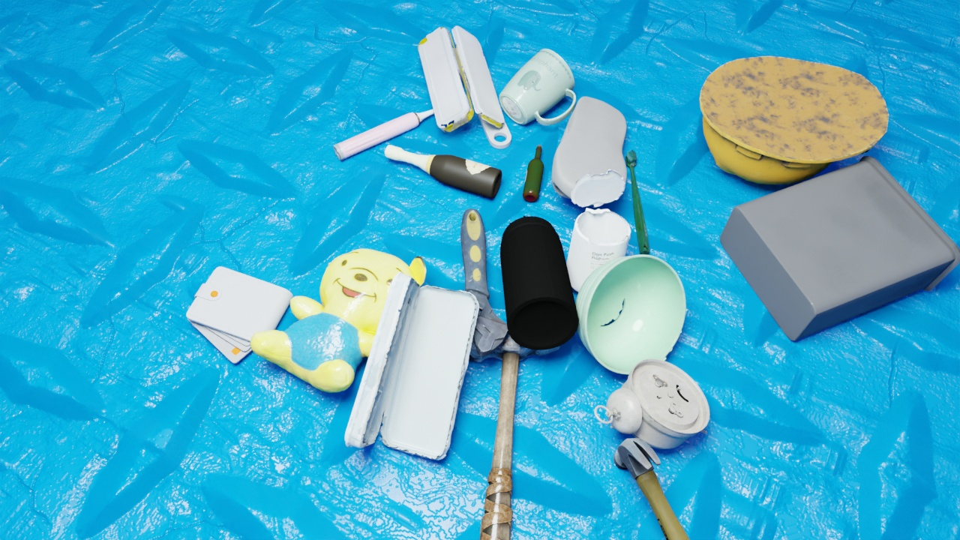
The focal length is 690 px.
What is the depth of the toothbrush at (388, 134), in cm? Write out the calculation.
Edge pixels: (335, 153), (433, 110)
Actual size parallel to the image plane ≈ 17.3 cm
Size in pixels = sqrt((433 - 335)^2 + (153 - 110)^2) = 107 px
Distance = focal length * actual size / size in pixels = 690 * 17.3 / 107 = 111.6 cm
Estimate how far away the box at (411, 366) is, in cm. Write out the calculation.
Edge pixels: (440, 287), (396, 450)
Actual size parallel to the image plane ≈ 19.8 cm
Size in pixels = sqrt((440 - 396)^2 + (450 - 287)^2) = 169 px
Distance = focal length * actual size / size in pixels = 690 * 19.8 / 169 = 80.8 cm
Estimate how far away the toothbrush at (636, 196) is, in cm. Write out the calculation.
Edge pixels: (630, 151), (644, 254)
Actual size parallel to the image plane ≈ 15.6 cm
Size in pixels = sqrt((644 - 630)^2 + (254 - 151)^2) = 104 px
Distance = focal length * actual size / size in pixels = 690 * 15.6 / 104 = 103.5 cm
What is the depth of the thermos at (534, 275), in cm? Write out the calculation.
Edge pixels: (523, 216), (546, 350)
Actual size parallel to the image plane ≈ 17.7 cm
Size in pixels = sqrt((546 - 523)^2 + (350 - 216)^2) = 136 px
Distance = focal length * actual size / size in pixels = 690 * 17.7 / 136 = 89.8 cm
